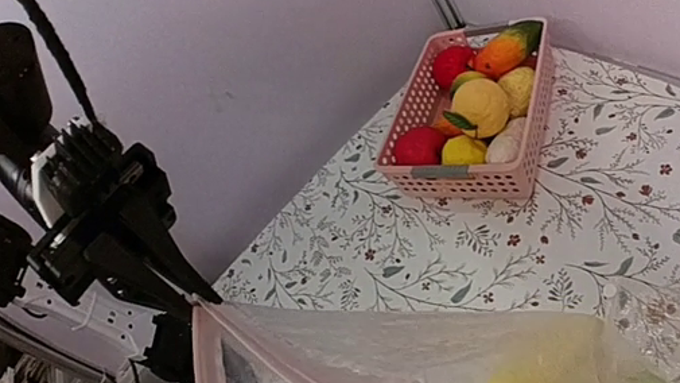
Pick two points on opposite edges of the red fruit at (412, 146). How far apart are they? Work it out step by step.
Real span ≈ 6.6 cm
Edges: (395, 146), (442, 146)
Apparent span = 442 − 395 = 47 px
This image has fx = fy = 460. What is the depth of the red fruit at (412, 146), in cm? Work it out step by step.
Distance = focal length × real span ÷ apparent span = 460 × 6.6 ÷ 47 = 64.6 cm
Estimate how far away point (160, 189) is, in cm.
26.6
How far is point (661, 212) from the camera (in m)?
0.477
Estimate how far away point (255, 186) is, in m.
0.815
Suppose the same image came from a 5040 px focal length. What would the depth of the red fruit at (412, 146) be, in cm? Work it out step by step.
Distance = focal length × real span ÷ apparent span = 5040 × 6.6 ÷ 47 = 707.7 cm
